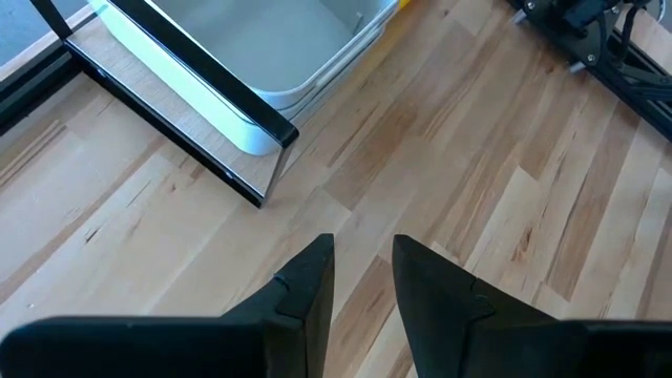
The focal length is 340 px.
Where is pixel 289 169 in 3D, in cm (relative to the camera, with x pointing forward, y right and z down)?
(33.3, -4.8, -2.2)

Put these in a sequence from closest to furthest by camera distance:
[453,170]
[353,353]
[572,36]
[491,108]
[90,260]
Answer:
[90,260], [353,353], [453,170], [491,108], [572,36]

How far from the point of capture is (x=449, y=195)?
14.72 inches

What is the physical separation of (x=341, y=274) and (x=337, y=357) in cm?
7.4

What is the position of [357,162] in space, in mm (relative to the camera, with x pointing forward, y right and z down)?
(354, 20, -31)

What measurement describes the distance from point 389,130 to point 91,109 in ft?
0.93

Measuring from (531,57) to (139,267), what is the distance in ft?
1.71

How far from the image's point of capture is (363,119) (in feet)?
1.20

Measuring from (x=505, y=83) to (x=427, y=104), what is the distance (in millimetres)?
121

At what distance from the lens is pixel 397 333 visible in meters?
0.33

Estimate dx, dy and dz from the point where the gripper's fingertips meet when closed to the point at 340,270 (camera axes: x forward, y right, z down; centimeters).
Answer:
(21.6, -0.8, 5.6)

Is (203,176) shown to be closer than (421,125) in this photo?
Yes

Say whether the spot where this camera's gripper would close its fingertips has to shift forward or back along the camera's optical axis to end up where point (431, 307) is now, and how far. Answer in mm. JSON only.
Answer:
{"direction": "back", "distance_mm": 35}

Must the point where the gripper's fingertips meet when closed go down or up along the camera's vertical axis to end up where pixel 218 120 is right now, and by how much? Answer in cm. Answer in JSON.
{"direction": "up", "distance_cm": 7.4}

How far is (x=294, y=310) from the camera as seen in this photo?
0.199ft

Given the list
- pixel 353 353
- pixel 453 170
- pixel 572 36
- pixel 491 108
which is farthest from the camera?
pixel 572 36

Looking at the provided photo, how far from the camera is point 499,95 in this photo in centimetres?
42.3

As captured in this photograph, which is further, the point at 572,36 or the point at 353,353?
the point at 572,36

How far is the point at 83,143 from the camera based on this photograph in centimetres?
29.1

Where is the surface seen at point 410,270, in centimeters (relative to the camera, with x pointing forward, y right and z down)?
(8.7, 1.8, 2.0)

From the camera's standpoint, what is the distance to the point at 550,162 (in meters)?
0.42

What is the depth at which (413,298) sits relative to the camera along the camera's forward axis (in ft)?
0.28

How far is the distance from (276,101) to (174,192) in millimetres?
188

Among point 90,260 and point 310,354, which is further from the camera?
point 90,260

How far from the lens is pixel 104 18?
25.4 cm

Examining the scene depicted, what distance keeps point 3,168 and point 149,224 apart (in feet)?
0.39

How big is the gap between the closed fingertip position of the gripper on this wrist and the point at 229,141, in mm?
204
